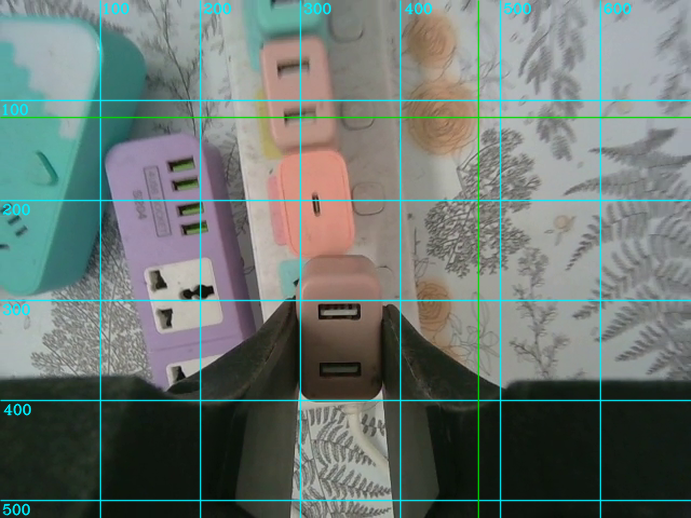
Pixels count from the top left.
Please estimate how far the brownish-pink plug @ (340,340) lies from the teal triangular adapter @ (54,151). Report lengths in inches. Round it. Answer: 6 inches
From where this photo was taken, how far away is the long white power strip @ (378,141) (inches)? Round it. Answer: 8 inches
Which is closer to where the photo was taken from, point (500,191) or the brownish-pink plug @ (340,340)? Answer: the brownish-pink plug @ (340,340)
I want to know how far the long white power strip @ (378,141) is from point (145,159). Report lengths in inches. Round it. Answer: 4 inches
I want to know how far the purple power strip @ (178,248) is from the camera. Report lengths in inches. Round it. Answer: 8 inches
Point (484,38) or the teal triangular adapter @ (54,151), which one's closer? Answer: the teal triangular adapter @ (54,151)
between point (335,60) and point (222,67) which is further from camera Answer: point (222,67)
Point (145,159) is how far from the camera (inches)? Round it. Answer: 8 inches
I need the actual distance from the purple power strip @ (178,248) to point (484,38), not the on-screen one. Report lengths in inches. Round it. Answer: 8 inches
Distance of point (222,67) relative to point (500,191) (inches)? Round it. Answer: 7 inches
